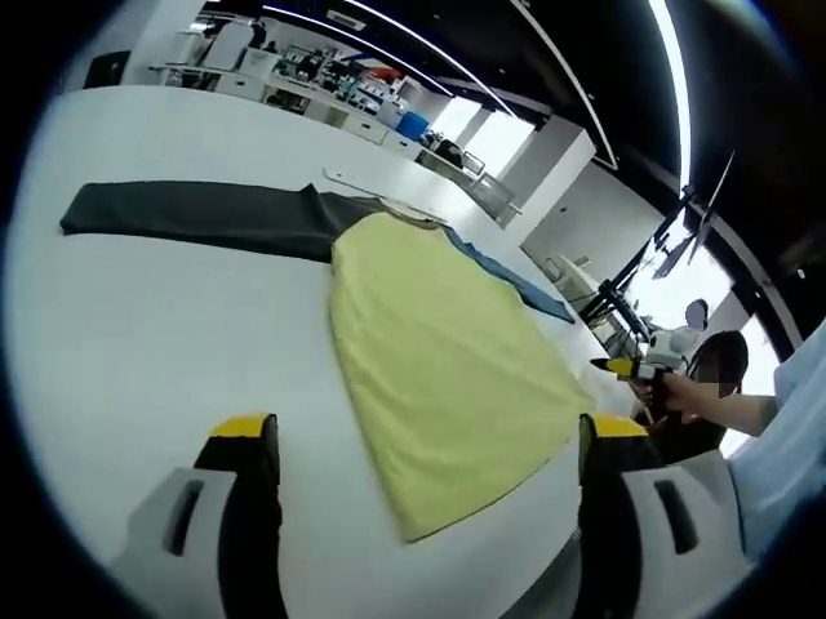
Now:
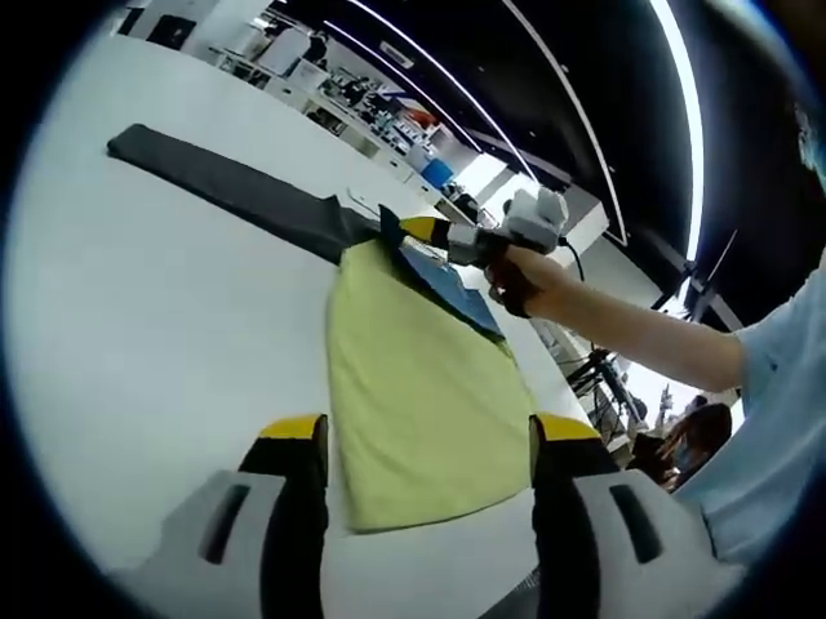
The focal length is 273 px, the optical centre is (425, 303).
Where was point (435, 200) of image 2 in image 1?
[416, 153]
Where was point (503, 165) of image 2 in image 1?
[478, 105]
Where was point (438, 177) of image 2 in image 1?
[414, 129]
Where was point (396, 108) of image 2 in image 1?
[357, 71]
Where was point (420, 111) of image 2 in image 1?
[382, 68]
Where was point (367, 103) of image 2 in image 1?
[326, 73]
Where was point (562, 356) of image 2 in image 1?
[570, 288]
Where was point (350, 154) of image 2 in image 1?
[319, 129]
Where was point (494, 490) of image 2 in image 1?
[529, 461]
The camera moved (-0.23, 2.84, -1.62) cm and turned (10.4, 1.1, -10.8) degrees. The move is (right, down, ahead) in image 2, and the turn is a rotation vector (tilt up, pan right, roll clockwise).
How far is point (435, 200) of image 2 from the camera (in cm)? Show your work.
Same point in image 1: (416, 153)
Lens distortion: too large to triangulate
Estimated depth ≈ 249.7 cm
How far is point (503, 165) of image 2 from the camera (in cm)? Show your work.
Same point in image 1: (478, 105)
Lens distortion: too large to triangulate
Estimated depth ≈ 550.5 cm
